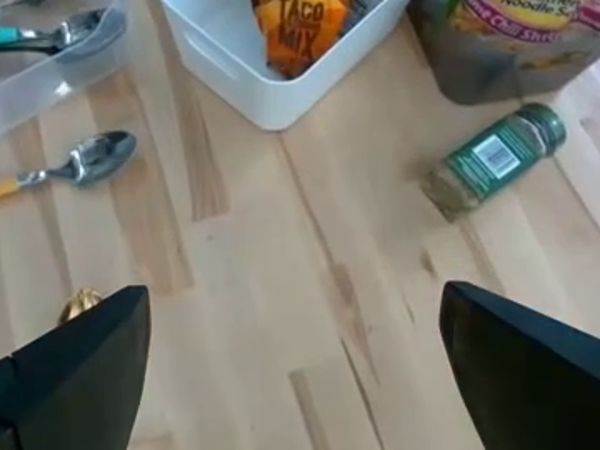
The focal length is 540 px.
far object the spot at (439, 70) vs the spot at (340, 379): The spot at (439, 70).
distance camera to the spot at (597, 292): 42.9 cm.
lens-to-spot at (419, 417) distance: 38.2 cm.
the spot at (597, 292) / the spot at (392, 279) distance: 15.7 cm.
